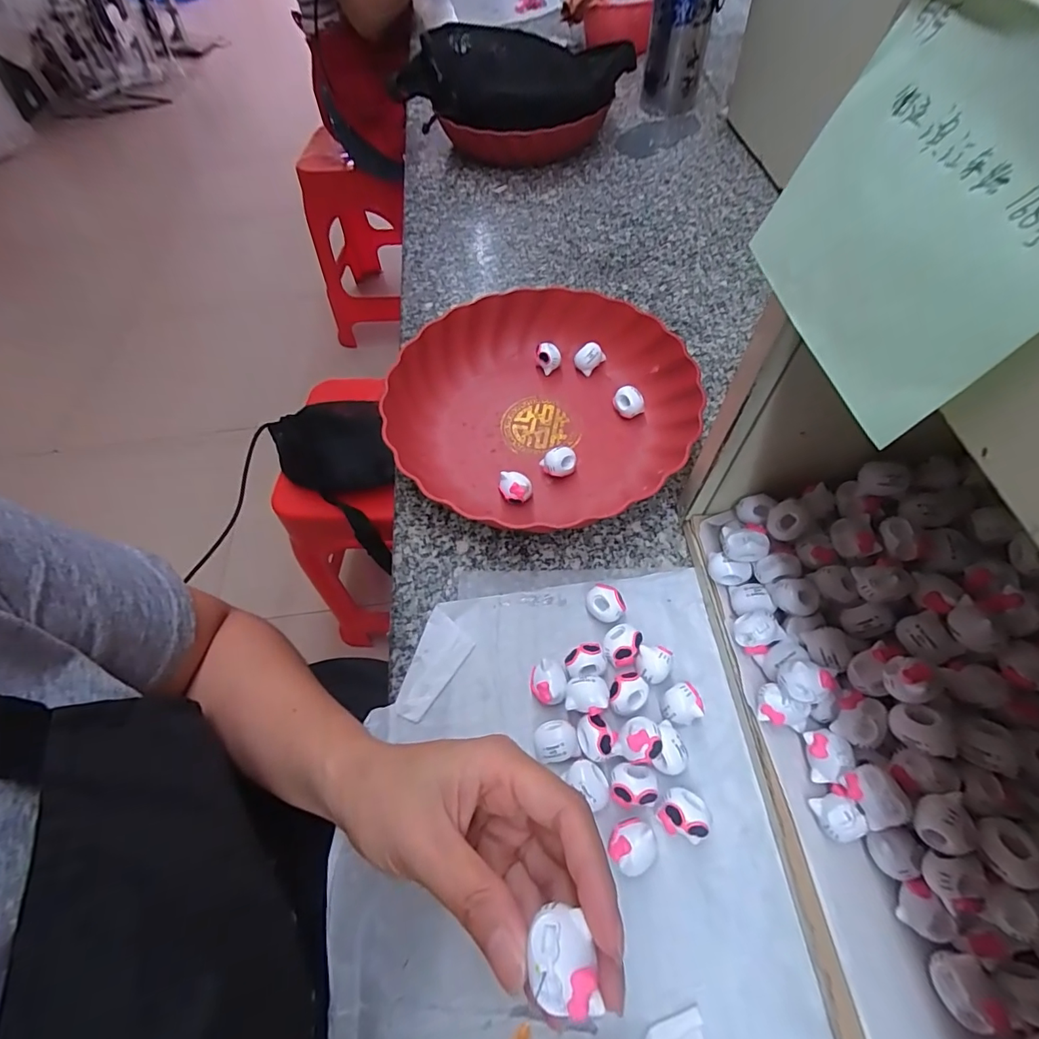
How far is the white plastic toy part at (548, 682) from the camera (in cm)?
29.3
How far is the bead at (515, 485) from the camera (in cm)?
36.8
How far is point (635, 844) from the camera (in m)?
0.240
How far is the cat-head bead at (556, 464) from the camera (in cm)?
37.7
